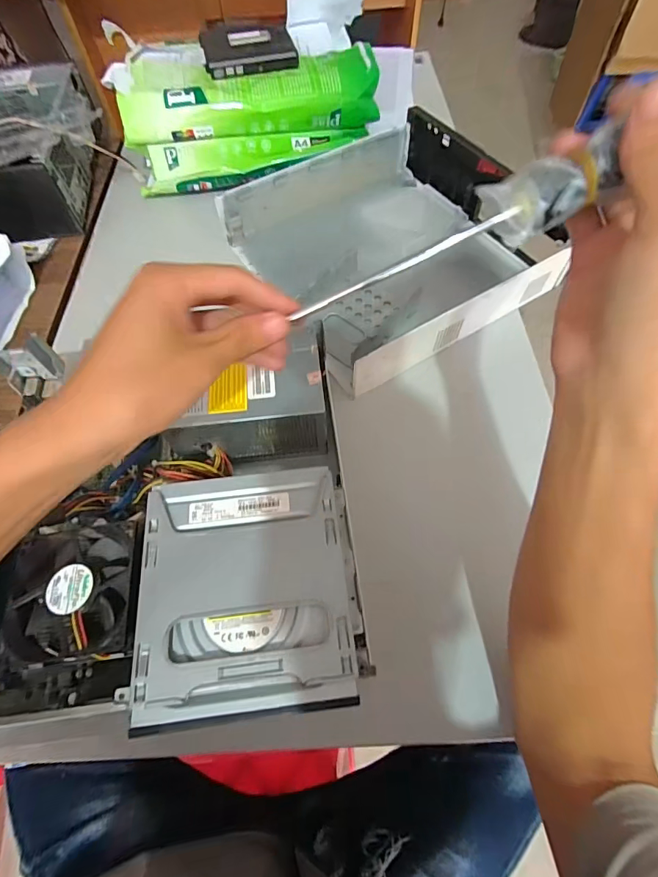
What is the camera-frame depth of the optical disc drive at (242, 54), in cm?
62.3
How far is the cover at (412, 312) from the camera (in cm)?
54.8
